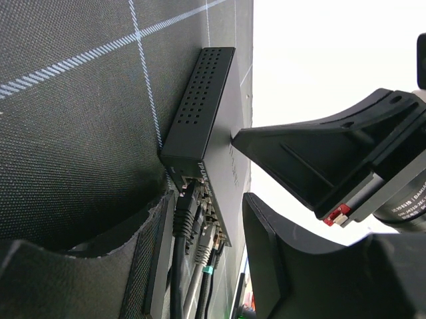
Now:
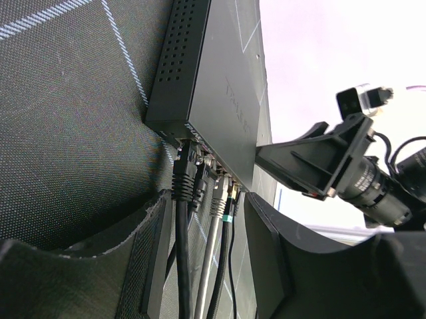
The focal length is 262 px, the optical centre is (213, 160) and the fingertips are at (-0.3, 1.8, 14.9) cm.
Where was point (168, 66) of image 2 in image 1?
[188, 110]
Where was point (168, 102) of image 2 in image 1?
[183, 141]
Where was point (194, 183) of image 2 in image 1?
[193, 221]
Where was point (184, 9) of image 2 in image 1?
[208, 61]
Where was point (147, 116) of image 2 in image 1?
[163, 151]
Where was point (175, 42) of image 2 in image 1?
[197, 88]
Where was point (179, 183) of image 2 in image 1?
[181, 219]
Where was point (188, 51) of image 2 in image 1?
[209, 96]
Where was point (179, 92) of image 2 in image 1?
[195, 134]
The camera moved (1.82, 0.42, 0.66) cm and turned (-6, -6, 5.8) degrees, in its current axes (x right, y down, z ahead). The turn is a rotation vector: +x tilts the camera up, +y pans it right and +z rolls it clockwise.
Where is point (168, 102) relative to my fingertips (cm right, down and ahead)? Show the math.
Same point in image 1: (183, 141)
Lens distortion: small
With the camera's turn undone = (183, 141) rotated by (6, 6, -5.8) degrees = (207, 115)
Shift in x = 207 − 168 = 39 px
Pixels from centre = 207 − 213 = -6 px
Depth = (focal length × move right − pixels from centre × move ahead) ÷ shift = (262 × 1.82 − (-6) × 0.66) ÷ 39 = (476.84 − (-3.96)) ÷ 39 = 480.8 ÷ 39 = 12.3 cm
Right of the camera = (x − centre x) × depth ÷ focal length = (168 − 213) × 12.3 ÷ 262 = -2.1 cm
Down from the camera = (y − centre y) × depth ÷ focal length = (102 − 160) × 12.3 ÷ 262 = -2.7 cm
Offset = (right, down, depth) − fingertips = (-2.1, -2.7, 12.3) − (-0.3, 1.8, 14.9) = (-1.8, -4.5, -2.6) cm
Between the fingers? no
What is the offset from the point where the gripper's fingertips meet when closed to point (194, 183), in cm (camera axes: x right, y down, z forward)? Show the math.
Same point in image 1: (193, 221)
Lens distortion: small
With the camera's turn undone = (193, 221) rotated by (6, 6, -5.8) degrees = (225, 193)
Shift in x = 225 − 194 = 31 px
Pixels from centre = 225 − 213 = 12 px
Depth = (focal length × move right − pixels from centre × move ahead) ÷ shift = (262 × 1.82 − 12 × 0.66) ÷ 31 = (476.84 − 7.92) ÷ 31 = 468.92 ÷ 31 = 15.1 cm
Right of the camera = (x − centre x) × depth ÷ focal length = (194 − 213) × 15.1 ÷ 262 = -1.1 cm
Down from the camera = (y − centre y) × depth ÷ focal length = (183 − 160) × 15.1 ÷ 262 = 1.3 cm
Offset = (right, down, depth) − fingertips = (-1.1, 1.3, 15.1) − (-0.3, 1.8, 14.9) = (-0.8, -0.5, 0.2) cm
Between the fingers? maybe
